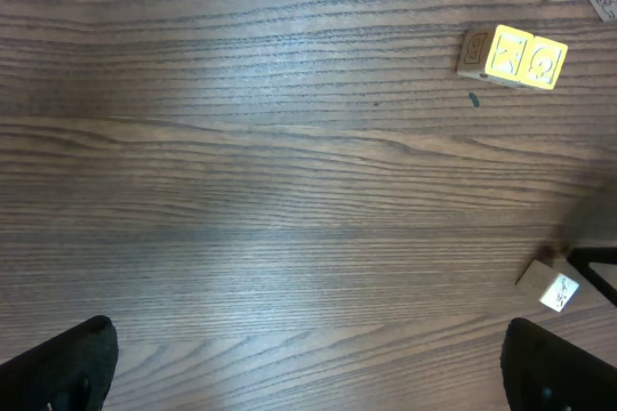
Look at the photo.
Q: In a vertically flipped version of this photo, is the yellow-faced block at column 545, row 53 on the left or right?
A: right
Q: Would the yellow-faced block at column 545, row 53 be cut away before the middle if you cropped the photo bit by bit from its right side?
A: yes
Q: Suppose I mirror this picture across its horizontal axis. Would the cream number block at column 514, row 58 then appear on the left or right?
A: right
